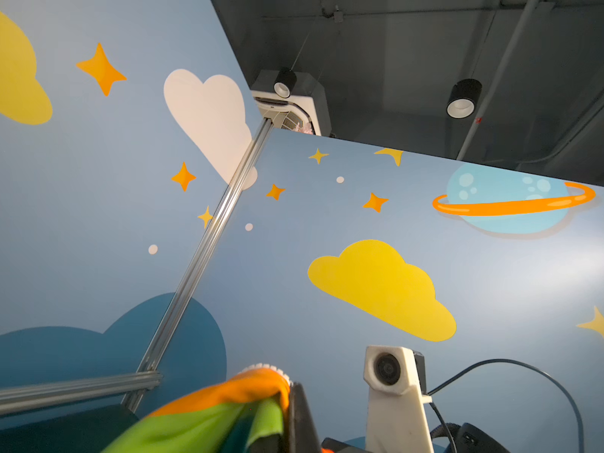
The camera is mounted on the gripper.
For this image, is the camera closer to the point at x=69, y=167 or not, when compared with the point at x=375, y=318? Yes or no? yes
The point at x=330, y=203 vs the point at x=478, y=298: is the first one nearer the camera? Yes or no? no
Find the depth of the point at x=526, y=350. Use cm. 52 cm
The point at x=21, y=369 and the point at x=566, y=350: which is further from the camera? the point at x=566, y=350
